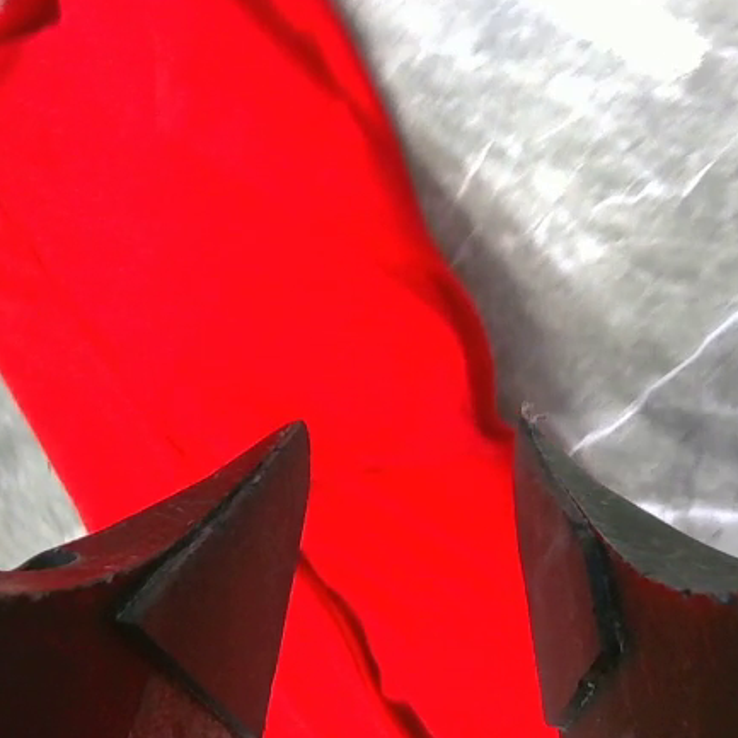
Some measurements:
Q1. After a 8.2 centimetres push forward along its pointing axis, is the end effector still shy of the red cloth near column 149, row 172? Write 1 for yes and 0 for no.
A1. 1

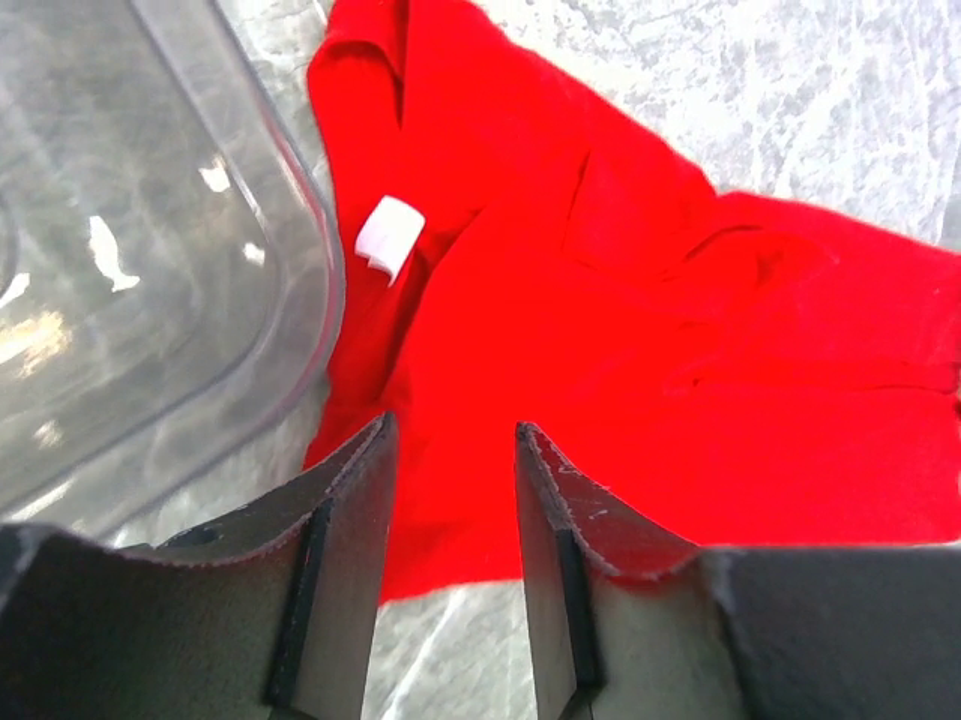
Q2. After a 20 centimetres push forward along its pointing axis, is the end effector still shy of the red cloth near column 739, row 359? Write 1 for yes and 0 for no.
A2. 0

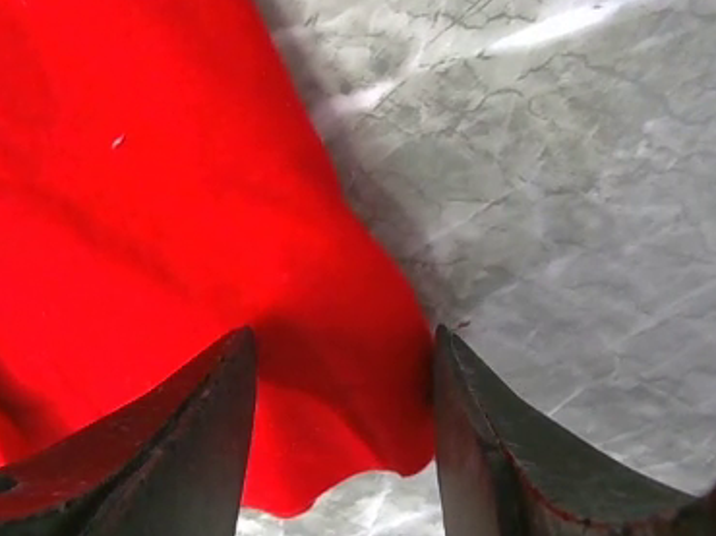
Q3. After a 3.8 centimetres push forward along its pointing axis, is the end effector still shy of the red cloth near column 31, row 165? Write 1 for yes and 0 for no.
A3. 0

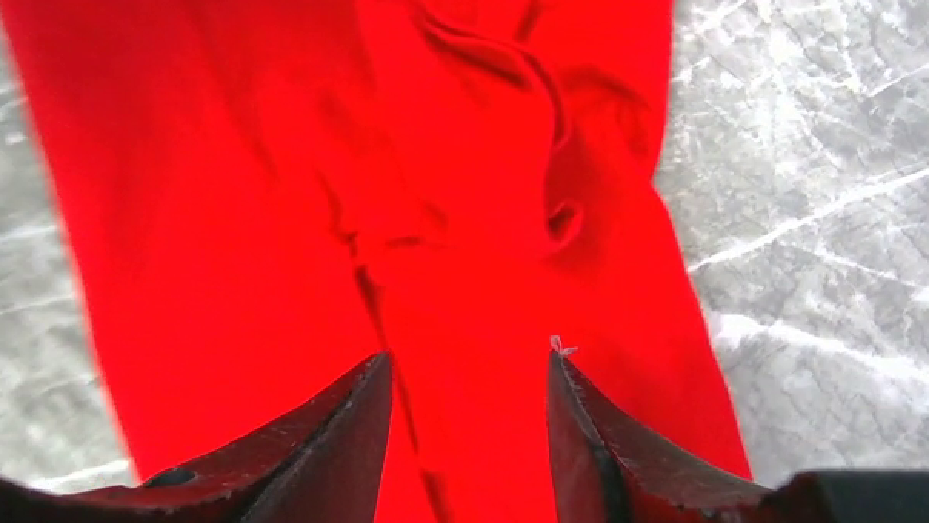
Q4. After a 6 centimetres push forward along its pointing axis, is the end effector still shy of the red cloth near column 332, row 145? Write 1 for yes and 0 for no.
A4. 1

